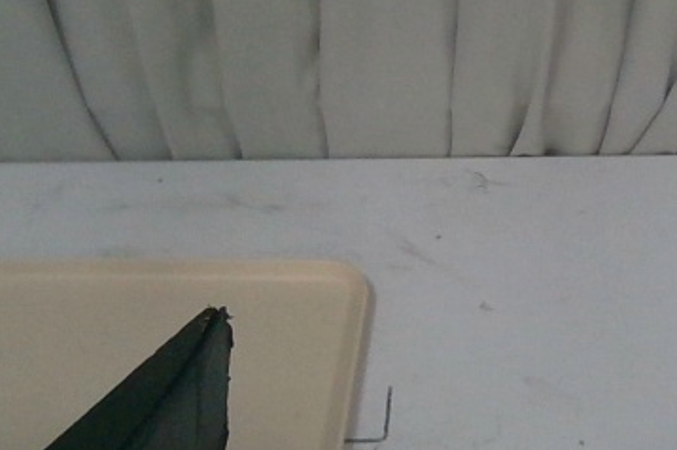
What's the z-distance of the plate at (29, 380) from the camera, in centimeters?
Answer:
Looking through the camera, the plate at (29, 380) is about 43 cm away.
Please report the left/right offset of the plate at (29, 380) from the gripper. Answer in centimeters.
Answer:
The lateral offset of the plate at (29, 380) from the gripper fingertips is 25 cm left.
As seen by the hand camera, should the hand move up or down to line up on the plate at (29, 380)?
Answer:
For the jaws to point directly at the plate at (29, 380), the camera frame direction is down.
